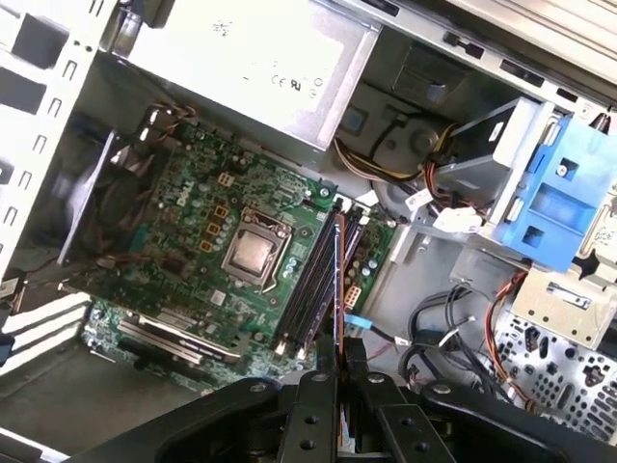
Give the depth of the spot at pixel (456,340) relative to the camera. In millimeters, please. 363 mm
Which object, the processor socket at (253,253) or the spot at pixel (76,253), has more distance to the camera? the processor socket at (253,253)
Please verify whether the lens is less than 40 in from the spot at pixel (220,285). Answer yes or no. yes
